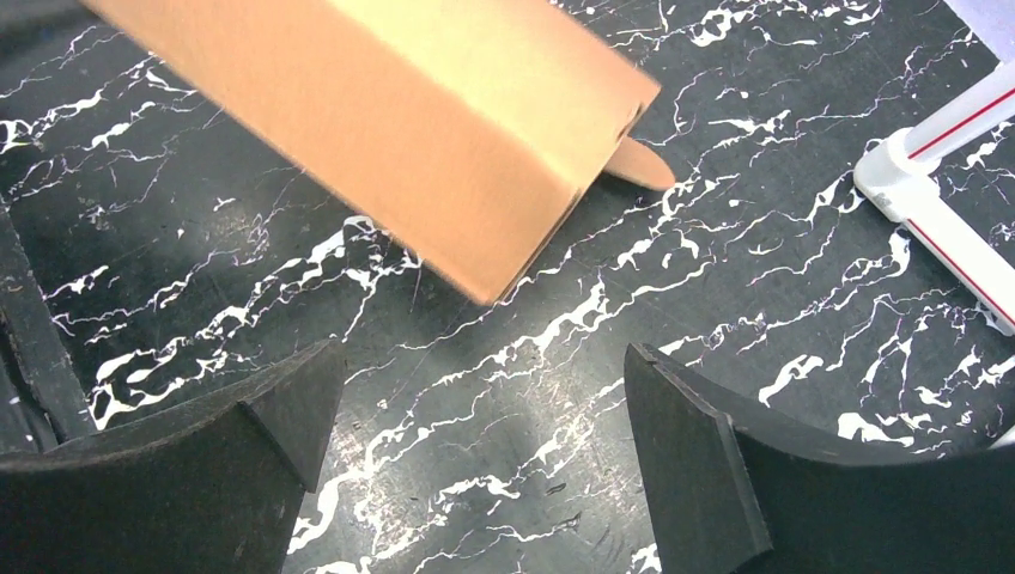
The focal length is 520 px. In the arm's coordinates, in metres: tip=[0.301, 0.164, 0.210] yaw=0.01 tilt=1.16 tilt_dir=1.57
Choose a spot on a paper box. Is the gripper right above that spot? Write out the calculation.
Paper box: at (453, 108)
Going straight down, the gripper lands at: (487, 405)
Gap right in the image ≈ -0.009 m
Gap up in the image ≈ 0.085 m
Image right, in the arm's axes = (cos(yaw), sin(yaw)) = (cos(0.01), sin(0.01)) = (1.000, 0.010)
Image up, in the arm's axes = (-sin(yaw), cos(yaw)) = (-0.010, 1.000)
Move = gap right × image right + gap up × image up = -0.009 × (1.000, 0.010) + 0.085 × (-0.010, 1.000) = (-0.010, 0.085) m
New position = tip + move = (0.301, 0.164) + (-0.010, 0.085) = (0.291, 0.249) m
Length of the move = √((-0.010)² + 0.085²) = 0.086 m
Lined up (within 0.02 m)? 0.086 ≥ 0.02, so no
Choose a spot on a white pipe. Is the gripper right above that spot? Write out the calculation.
White pipe: at (982, 108)
Going straight down, the gripper lands at: (487, 405)
Gap right in the image ≈ 0.268 m
Gap up in the image ≈ 0.145 m
Image right, in the arm's axes = (cos(yaw), sin(yaw)) = (cos(0.01), sin(0.01)) = (1.000, 0.010)
Image up, in the arm's axes = (-sin(yaw), cos(yaw)) = (-0.010, 1.000)
Move = gap right × image right + gap up × image up = 0.268 × (1.000, 0.010) + 0.145 × (-0.010, 1.000) = (0.267, 0.148) m
New position = tip + move = (0.301, 0.164) + (0.267, 0.148) = (0.568, 0.312) m
Length of the move = √(0.267² + 0.148²) = 0.305 m
Lined up (within 0.02 m)? 0.305 ≥ 0.02, so no
